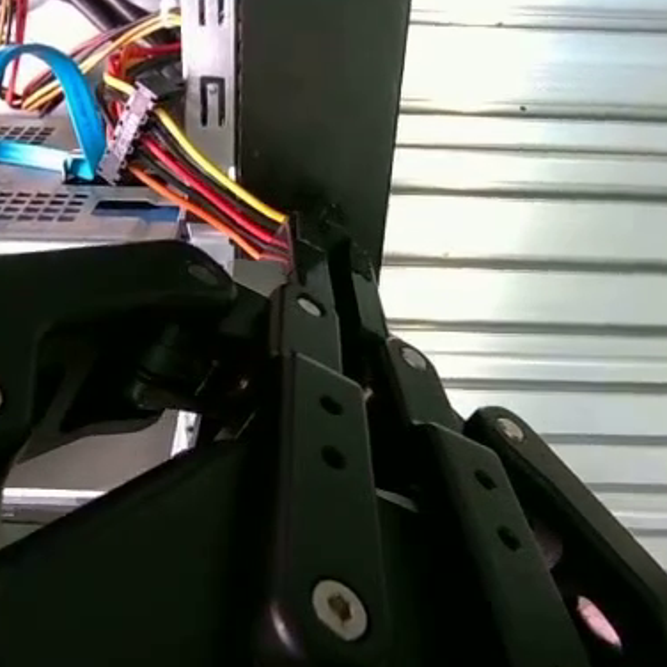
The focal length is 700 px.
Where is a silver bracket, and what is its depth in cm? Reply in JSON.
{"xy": [211, 23], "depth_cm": 15.1}
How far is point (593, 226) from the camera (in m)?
0.361
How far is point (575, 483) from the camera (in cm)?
11.0
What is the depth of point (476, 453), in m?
0.100
